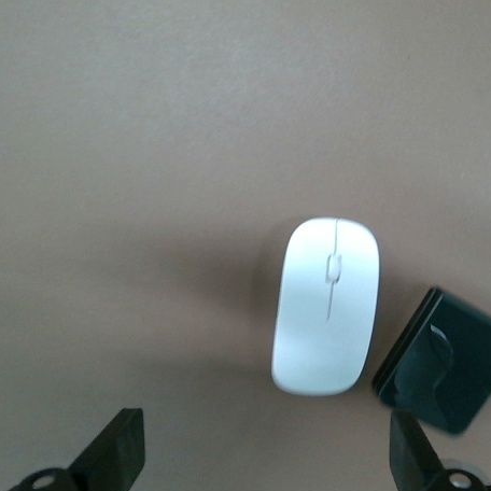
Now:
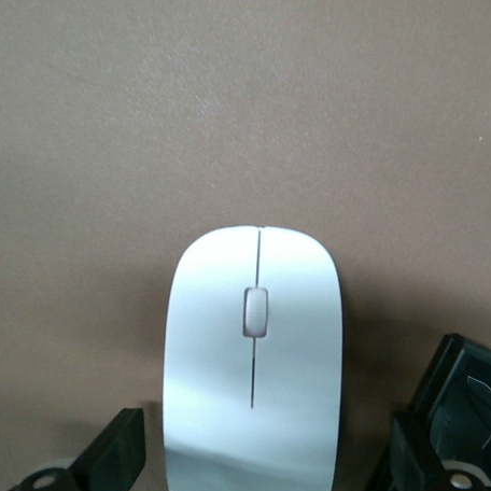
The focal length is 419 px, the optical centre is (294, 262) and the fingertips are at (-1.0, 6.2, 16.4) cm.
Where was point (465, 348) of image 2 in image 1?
[442, 296]
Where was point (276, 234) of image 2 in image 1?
[345, 224]
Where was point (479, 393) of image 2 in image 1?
[439, 339]
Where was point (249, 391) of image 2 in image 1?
[327, 312]
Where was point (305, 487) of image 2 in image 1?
[346, 372]
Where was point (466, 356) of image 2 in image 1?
[442, 302]
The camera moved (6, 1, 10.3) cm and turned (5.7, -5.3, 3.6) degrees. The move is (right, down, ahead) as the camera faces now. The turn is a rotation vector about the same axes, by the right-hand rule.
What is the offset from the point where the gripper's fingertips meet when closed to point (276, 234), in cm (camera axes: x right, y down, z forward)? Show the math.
Match in image 1: (345, 224)
Lens distortion: small
Without the rotation = (345, 224) rotated by (-5.7, 5.3, -3.6) degrees = (383, 261)
Shift in x = 383 - 276 = 107 px
Pixels from centre = 383 - 294 = 89 px
Depth = (focal length × move right - pixels from centre × move ahead) / shift = (419 × 6 - 89 × 10.3) / 107 = (2514 - 916.7) / 107 = 1597.3 / 107 = 14.9 cm
Right of the camera = (x - centre x) × depth / focal length = (276 - 294) × 14.9 / 419 = -0.6 cm
Down from the camera = (y - centre y) × depth / focal length = (234 - 262) × 14.9 / 419 = -1.0 cm
Offset = (right, down, depth) - fingertips = (-0.6, -1.0, 14.9) - (-1.0, 6.2, 16.4) = (0.4, -7.2, -1.5) cm
Would closing now pinch that exact spot? no
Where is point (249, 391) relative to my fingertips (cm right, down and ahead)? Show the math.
Match in image 1: (327, 312)
Lens distortion: small
Without the rotation = (327, 312) rotated by (-5.7, 5.3, -3.6) degrees = (372, 352)
Shift in x = 372 - 249 = 123 px
Pixels from centre = 372 - 294 = 78 px
Depth = (focal length × move right - pixels from centre × move ahead) / shift = (419 × 6 - 78 × 10.3) / 123 = (2514 - 803.4) / 123 = 1710.6 / 123 = 13.9 cm
Right of the camera = (x - centre x) × depth / focal length = (249 - 294) × 13.9 / 419 = -1.5 cm
Down from the camera = (y - centre y) × depth / focal length = (391 - 262) × 13.9 / 419 = 4.3 cm
Offset = (right, down, depth) - fingertips = (-1.5, 4.3, 13.9) - (-1.0, 6.2, 16.4) = (-0.5, -1.9, -2.5) cm
Would closing now pinch that exact spot? no
